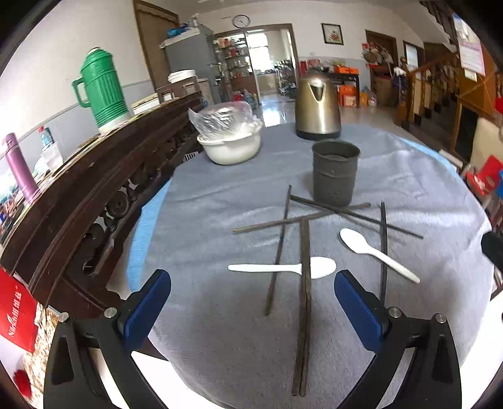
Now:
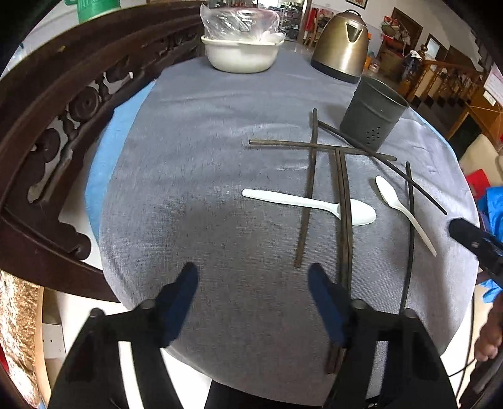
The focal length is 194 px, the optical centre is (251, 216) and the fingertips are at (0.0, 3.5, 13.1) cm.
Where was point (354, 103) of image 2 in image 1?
[314, 172]
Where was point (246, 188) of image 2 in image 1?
[231, 264]
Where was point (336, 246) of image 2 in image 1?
[299, 296]
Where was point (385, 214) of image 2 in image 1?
[353, 260]
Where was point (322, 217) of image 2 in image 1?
[287, 276]
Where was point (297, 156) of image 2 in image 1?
[272, 232]
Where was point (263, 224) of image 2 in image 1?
[243, 287]
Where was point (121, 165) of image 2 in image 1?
[150, 253]
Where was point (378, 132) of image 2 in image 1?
[339, 190]
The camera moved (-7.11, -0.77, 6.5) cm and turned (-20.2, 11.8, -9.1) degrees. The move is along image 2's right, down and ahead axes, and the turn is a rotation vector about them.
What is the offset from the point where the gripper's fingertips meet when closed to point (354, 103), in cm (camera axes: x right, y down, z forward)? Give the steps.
Same point in image 1: (314, 172)
Lens distortion: too large to triangulate
Depth by eye ≈ 17.5 cm
Right of the camera ≈ 12.0 cm
Down from the camera ≈ -13.1 cm
From the fingertips = (right, down, depth) - fingertips = (12.0, -13.1, 17.5) - (0.0, 3.5, 13.1) = (12.0, -16.6, 4.4) cm
Would closing now pinch that exact spot? no
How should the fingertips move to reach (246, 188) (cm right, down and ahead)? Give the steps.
Same point in image 1: (231, 264)
Lens distortion: small
With the camera's turn undone = (231, 264) rotated by (20.2, -11.8, 9.1) degrees = (188, 188)
Parallax in x = 188 - 246 = -58 px
Pixels from centre = 188 - 251 = -63 px
Depth = (focal length × move right - pixels from centre × move ahead) / parallax = (194 × (-7.11) - (-63) × 6.5) / (-58) = (-1379.34 - (-409.5)) / (-58) = -969.84 / (-58) = 16.7 cm
Right of the camera = (x - centre x) × depth / focal length = (246 - 251) × 16.7 / 194 = -0.4 cm
Down from the camera = (y - centre y) × depth / focal length = (188 - 216) × 16.7 / 194 = -2.4 cm
From the fingertips = (right, down, depth) - fingertips = (-0.4, -2.4, 16.7) - (0.0, 3.5, 13.1) = (-0.4, -5.9, 3.6) cm
Would closing now pinch that exact spot? no
